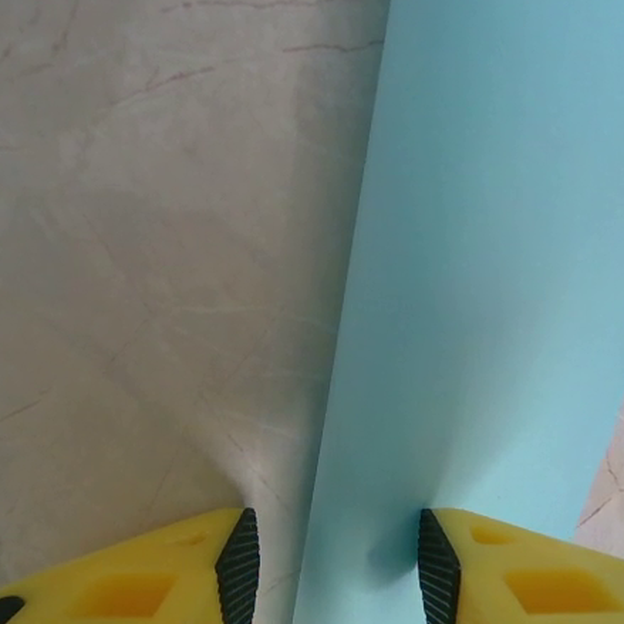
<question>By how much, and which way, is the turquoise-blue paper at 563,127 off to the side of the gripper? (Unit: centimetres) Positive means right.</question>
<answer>3.7</answer>
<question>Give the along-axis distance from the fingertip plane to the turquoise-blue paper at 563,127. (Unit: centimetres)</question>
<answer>2.6</answer>
